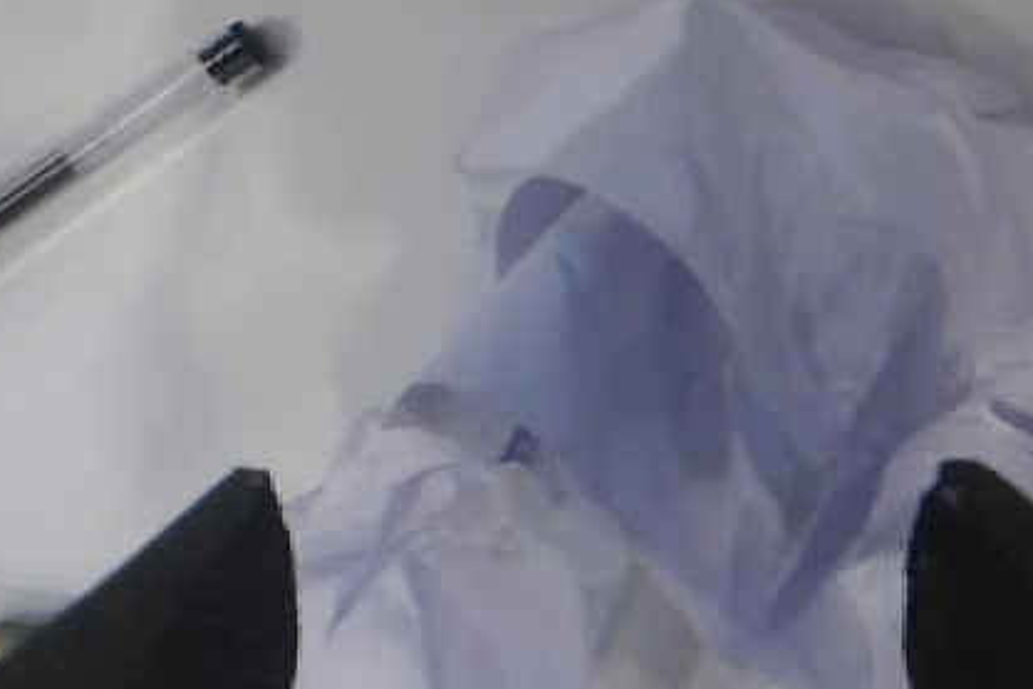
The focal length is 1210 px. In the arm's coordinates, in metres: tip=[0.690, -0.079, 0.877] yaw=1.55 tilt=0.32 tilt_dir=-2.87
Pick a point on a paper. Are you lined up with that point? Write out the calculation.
Paper: pixel (774, 444)
Spot straight below the gripper: (593, 498)
Offset right in the picture: about 0.018 m
Offset up in the picture: about 0.003 m
Picture right, in the arm's axes = (cos(yaw), sin(yaw)) = (cos(1.55), sin(1.55)) = (0.021, 1.000)
Picture up, in the arm's axes = (-sin(yaw), cos(yaw)) = (-1.000, 0.021)
Move = offset right * picture right + offset up * picture up = 0.018 * (0.021, 1.000) + 0.003 * (-1.000, 0.021) = (-0.003, 0.018) m
Target = tip + move = (0.690, -0.079) + (-0.003, 0.018) = (0.687, -0.061) m
Length of the move = sqrt((-0.003)^2 + 0.018^2) = 0.018 m
Lined up (within 0.02 m)? 0.018 < 0.02, so yes
